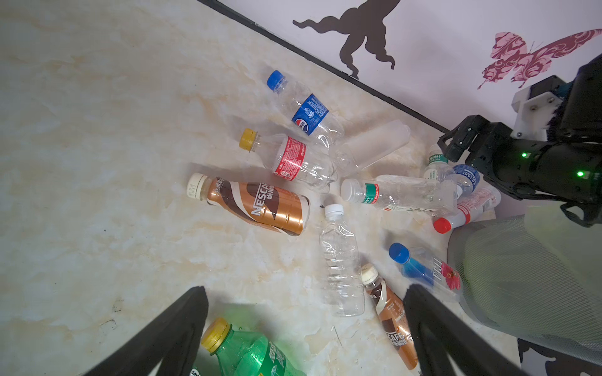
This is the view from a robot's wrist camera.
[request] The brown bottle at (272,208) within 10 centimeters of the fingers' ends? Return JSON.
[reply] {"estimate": false}
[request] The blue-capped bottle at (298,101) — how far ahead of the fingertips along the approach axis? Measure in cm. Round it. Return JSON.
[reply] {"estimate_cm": 31}
